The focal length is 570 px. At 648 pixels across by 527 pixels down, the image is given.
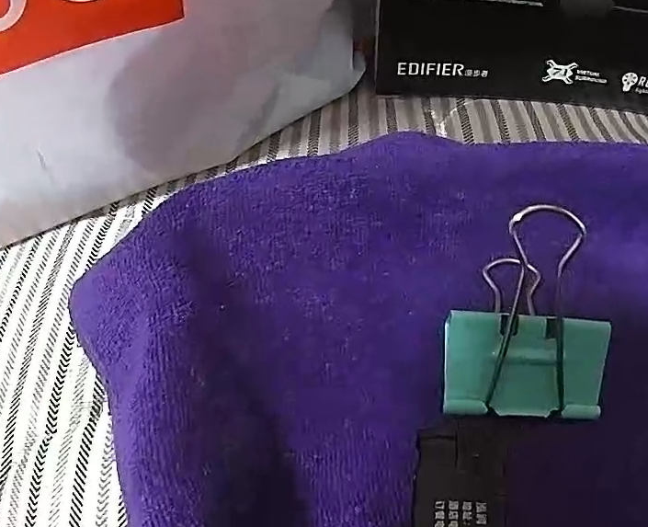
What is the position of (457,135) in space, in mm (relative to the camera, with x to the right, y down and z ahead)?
(53, -55, 229)

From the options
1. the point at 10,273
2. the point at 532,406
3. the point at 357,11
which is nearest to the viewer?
the point at 532,406

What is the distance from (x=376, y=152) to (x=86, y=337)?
0.094 meters

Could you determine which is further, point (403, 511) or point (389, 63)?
point (389, 63)

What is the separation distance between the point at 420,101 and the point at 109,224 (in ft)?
0.457

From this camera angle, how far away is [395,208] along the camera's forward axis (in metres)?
0.159

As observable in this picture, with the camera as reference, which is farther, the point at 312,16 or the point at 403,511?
the point at 312,16

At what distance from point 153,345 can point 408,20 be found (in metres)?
0.167

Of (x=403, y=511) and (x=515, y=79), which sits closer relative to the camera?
(x=403, y=511)

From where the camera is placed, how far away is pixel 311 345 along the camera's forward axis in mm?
149

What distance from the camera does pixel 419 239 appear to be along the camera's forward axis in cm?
16.2

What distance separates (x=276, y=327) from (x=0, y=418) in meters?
0.100

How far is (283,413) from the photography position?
13.8 cm

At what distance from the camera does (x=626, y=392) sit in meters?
0.136

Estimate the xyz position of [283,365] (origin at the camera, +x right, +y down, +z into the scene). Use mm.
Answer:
(-11, 26, 145)

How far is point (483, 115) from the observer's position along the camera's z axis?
9.33 inches

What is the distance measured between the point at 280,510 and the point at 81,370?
0.086 metres

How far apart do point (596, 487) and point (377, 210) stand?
95 millimetres

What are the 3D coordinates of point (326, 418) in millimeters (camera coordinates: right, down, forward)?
(0, 39, 139)

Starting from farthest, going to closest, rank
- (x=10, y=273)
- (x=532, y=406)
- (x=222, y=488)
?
(x=10, y=273)
(x=532, y=406)
(x=222, y=488)

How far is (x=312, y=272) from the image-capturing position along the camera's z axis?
0.509 ft

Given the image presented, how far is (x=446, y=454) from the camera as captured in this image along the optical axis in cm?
11.8

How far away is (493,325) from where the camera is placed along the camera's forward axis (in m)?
0.131
